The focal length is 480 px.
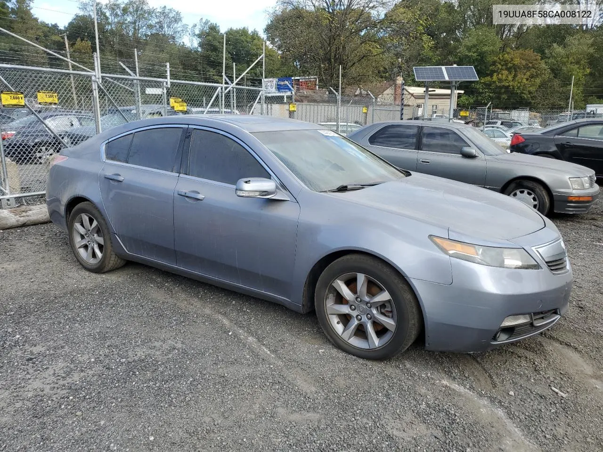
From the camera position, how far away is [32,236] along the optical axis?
6090 millimetres

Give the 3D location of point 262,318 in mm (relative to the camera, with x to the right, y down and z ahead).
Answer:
(-310, 737, 3807)

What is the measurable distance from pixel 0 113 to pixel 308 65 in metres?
27.5

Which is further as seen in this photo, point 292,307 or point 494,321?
point 292,307

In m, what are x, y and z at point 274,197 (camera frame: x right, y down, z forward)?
(-0.19, -0.20, 3.40)

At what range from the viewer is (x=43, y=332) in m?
3.55

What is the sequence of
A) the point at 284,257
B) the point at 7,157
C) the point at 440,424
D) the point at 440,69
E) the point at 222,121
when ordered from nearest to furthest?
the point at 440,424, the point at 284,257, the point at 222,121, the point at 7,157, the point at 440,69

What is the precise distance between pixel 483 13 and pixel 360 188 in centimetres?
7396

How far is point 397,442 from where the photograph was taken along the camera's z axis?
2418 millimetres

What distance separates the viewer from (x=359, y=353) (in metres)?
3.16

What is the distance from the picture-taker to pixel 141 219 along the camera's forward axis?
417 centimetres

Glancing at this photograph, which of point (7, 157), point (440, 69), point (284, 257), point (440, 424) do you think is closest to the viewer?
point (440, 424)

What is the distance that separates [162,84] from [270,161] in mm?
7036

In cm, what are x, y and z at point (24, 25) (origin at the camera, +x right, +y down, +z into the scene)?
(-2443, -1770, 4219)

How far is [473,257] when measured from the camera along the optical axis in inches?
110

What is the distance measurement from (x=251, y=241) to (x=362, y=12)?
29917 millimetres

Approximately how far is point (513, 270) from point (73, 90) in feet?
32.1

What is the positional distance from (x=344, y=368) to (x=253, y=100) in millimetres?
13158

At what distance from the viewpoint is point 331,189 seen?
351 cm

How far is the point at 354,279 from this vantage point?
10.3 ft

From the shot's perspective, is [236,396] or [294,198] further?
[294,198]

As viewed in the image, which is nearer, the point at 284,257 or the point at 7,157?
the point at 284,257

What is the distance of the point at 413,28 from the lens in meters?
31.0
